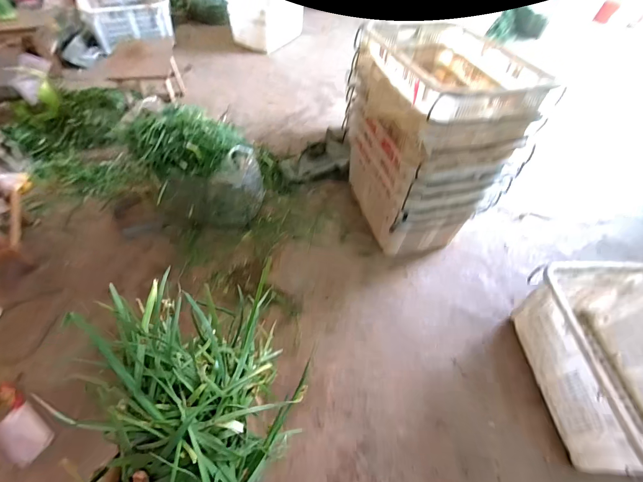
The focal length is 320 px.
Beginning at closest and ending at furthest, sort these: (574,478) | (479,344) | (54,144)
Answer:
(574,478)
(479,344)
(54,144)

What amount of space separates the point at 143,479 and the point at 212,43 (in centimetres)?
275.5

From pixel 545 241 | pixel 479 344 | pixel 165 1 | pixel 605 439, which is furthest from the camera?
pixel 165 1

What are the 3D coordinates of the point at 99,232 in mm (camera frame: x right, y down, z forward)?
(-1023, -38, 1484)

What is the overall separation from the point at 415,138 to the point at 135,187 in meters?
1.323

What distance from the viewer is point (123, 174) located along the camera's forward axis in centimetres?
164.9

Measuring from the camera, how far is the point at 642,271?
1.087 metres

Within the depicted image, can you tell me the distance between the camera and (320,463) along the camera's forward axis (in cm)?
103.0

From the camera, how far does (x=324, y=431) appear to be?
1083mm

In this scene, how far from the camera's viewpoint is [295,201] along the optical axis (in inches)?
65.58

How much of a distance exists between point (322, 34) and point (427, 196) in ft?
6.459

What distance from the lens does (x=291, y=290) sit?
1.374m

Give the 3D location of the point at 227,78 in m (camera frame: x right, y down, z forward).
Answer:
(-0.653, -1.128, 2.228)

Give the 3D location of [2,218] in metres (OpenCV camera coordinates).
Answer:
(-1.364, -0.096, 1.375)

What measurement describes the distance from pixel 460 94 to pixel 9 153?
2003 mm

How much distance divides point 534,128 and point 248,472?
1.230 metres

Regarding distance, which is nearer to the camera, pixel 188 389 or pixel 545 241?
pixel 188 389

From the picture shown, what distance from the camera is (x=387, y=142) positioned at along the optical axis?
121.6 centimetres

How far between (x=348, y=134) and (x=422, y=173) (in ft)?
1.920

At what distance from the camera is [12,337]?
3.971 feet

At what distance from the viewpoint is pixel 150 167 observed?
1.248 metres

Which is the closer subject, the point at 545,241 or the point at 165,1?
the point at 545,241

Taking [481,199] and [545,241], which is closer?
[481,199]
